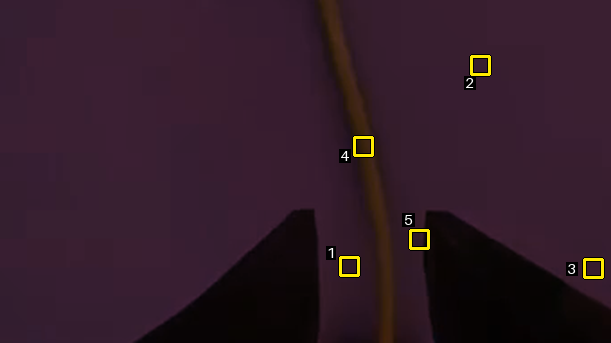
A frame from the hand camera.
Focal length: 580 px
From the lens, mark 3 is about 6.6 inches away.
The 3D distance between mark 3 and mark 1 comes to 2.8 inches.
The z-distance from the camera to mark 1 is 6.7 inches.
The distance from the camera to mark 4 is 6.2 inches.
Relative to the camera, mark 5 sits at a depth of 6.6 inches.
